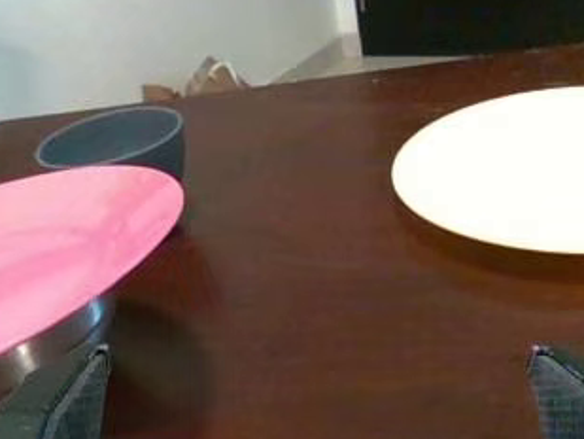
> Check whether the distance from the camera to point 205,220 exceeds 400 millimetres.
yes
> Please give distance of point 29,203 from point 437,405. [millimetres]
About 225 millimetres apart.
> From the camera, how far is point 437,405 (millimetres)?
The depth is 299 millimetres.
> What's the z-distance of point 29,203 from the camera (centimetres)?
Estimated at 38 centimetres.
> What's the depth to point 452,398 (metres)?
Point 452,398 sits about 0.30 metres away.
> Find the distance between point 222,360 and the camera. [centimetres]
Depth: 35 centimetres.
